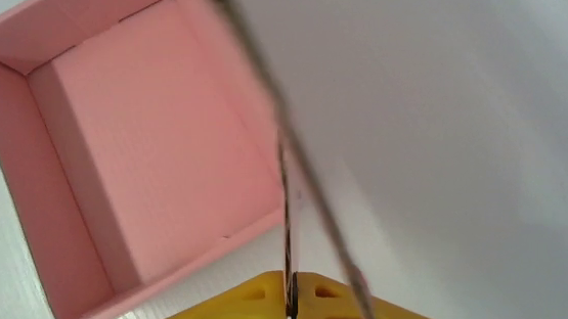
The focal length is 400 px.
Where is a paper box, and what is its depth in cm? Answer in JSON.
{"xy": [124, 107], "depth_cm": 21.2}
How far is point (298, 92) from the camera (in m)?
0.21
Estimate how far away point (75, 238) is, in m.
0.19
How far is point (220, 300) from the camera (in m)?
0.08
